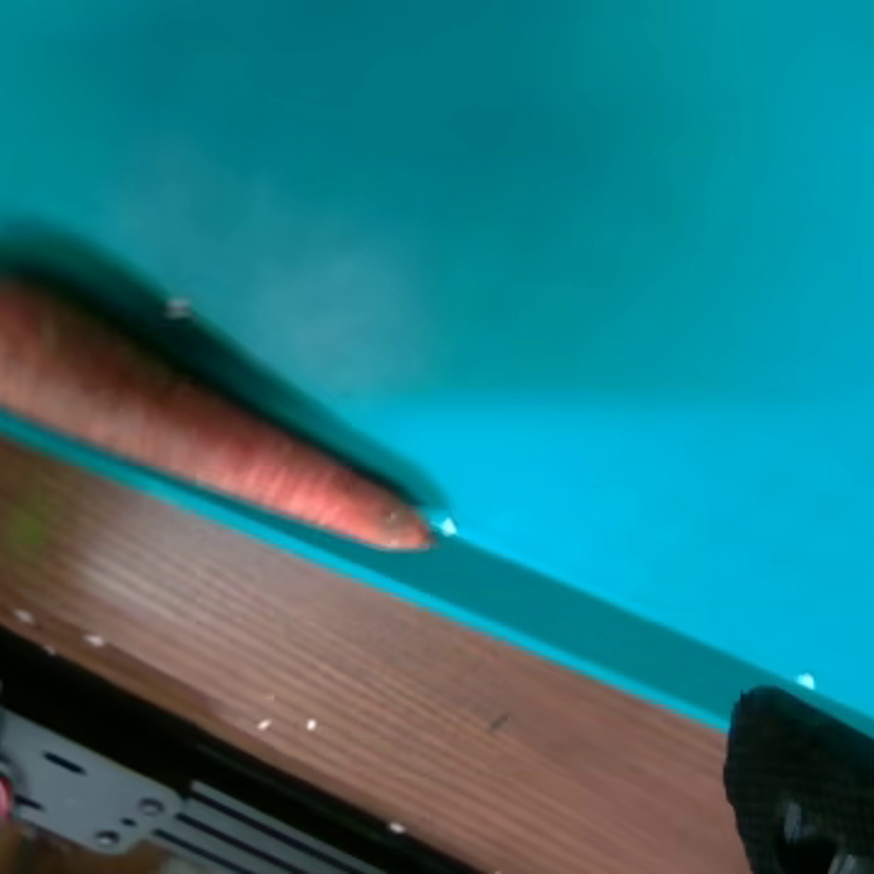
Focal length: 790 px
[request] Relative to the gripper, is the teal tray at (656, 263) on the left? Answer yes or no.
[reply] No.
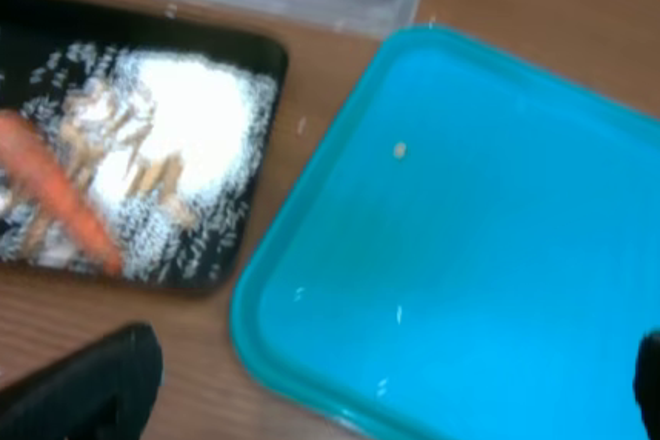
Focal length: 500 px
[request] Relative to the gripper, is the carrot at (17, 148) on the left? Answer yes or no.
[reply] Yes.
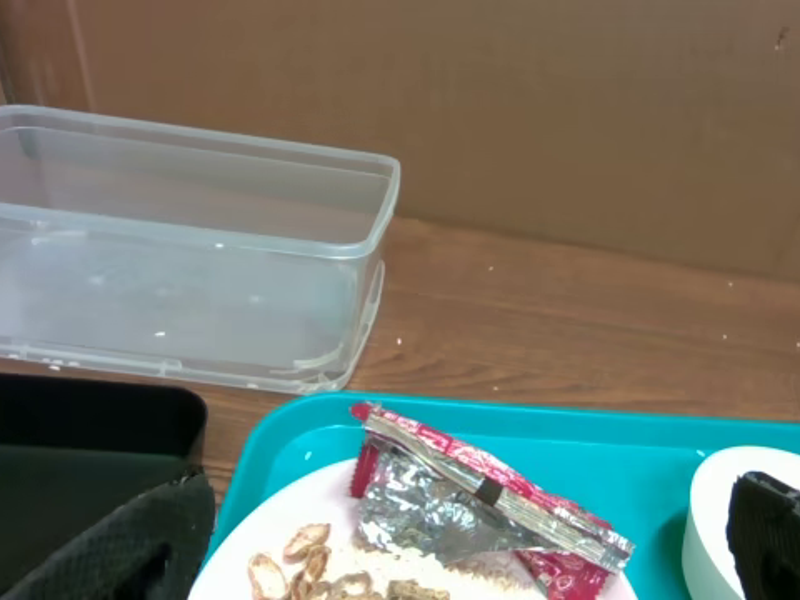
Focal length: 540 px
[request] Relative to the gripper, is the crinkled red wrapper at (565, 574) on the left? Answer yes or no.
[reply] No.
